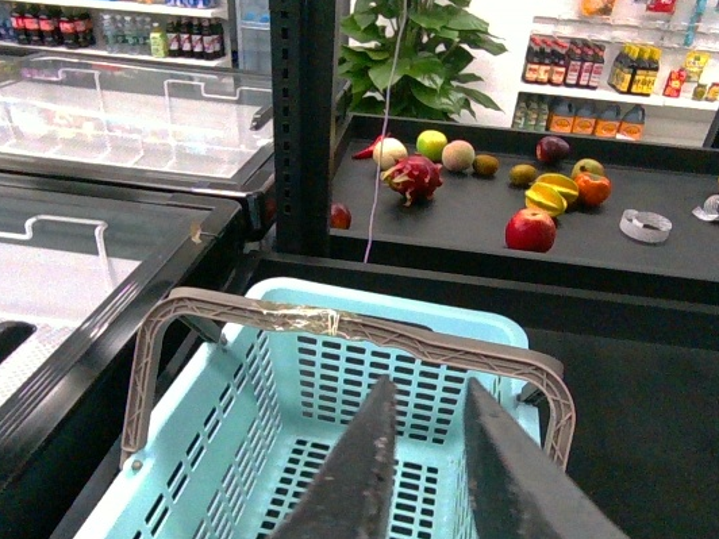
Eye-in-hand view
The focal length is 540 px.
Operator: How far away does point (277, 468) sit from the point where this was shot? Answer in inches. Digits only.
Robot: 24
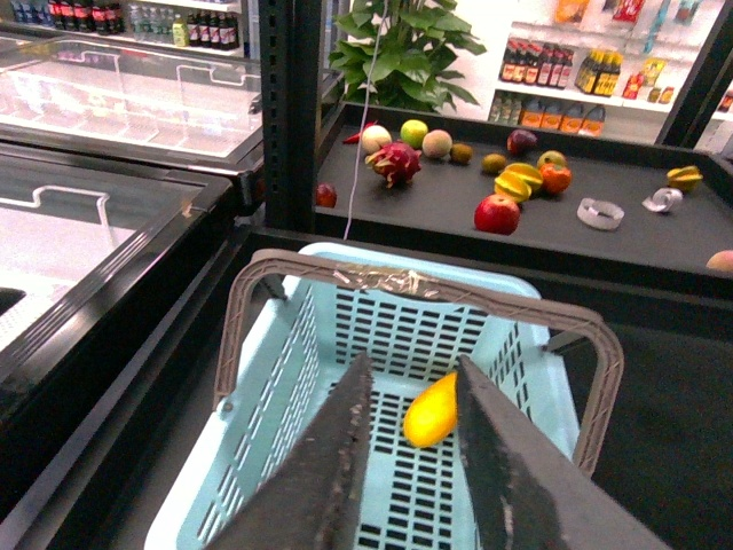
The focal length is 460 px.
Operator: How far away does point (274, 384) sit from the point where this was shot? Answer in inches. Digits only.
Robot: 18
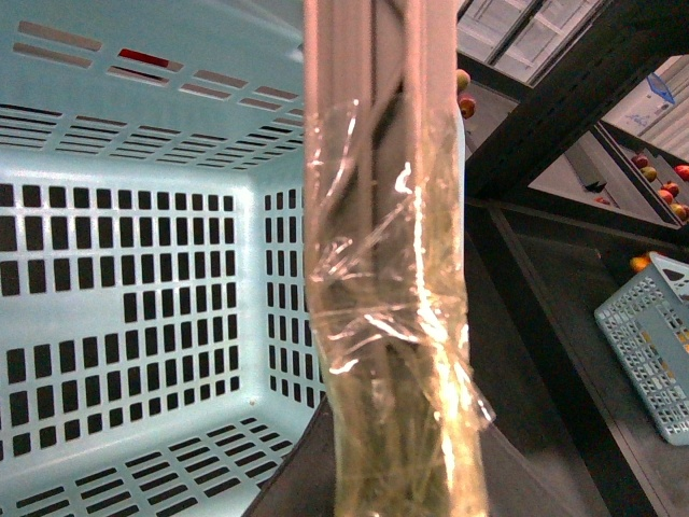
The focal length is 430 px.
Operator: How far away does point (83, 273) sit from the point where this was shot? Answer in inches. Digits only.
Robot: 12
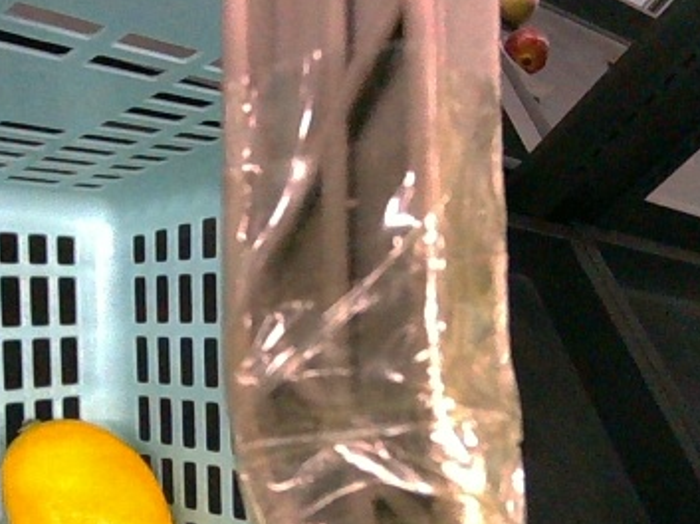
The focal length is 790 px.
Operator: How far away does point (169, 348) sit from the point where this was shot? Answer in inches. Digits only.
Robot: 13
